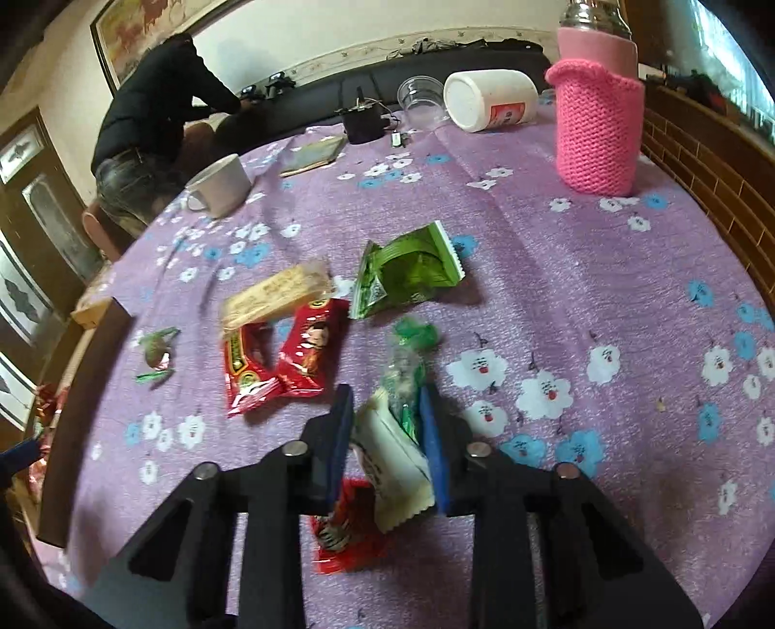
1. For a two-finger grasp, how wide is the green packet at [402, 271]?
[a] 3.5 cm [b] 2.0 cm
[a]
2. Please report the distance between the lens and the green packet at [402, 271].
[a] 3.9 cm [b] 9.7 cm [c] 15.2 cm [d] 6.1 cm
[c]
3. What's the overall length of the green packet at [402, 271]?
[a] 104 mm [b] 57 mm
[b]
